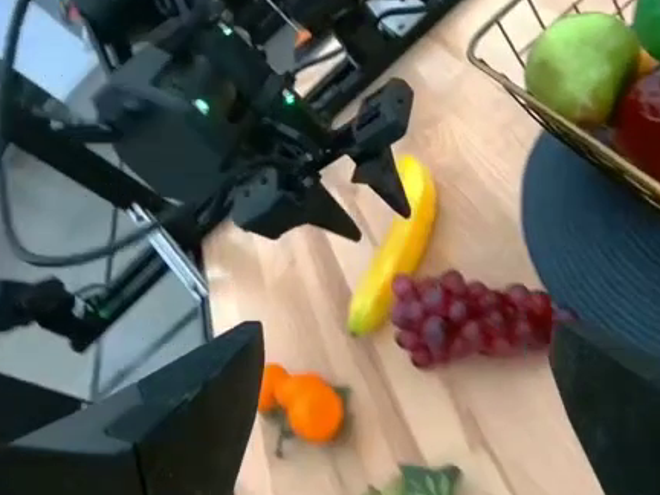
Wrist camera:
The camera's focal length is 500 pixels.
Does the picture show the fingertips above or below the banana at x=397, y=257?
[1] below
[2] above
[1]
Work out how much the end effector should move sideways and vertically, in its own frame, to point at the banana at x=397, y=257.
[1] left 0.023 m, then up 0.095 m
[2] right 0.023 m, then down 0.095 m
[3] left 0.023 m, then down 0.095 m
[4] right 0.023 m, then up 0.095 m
[2]
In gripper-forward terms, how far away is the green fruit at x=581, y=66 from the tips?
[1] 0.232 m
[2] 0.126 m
[1]
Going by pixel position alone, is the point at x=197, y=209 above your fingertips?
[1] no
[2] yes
[2]
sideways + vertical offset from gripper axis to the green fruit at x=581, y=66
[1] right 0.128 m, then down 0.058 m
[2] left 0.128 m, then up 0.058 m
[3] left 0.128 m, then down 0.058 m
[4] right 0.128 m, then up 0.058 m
[4]
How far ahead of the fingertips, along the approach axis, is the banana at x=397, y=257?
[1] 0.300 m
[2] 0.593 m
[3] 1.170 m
[1]
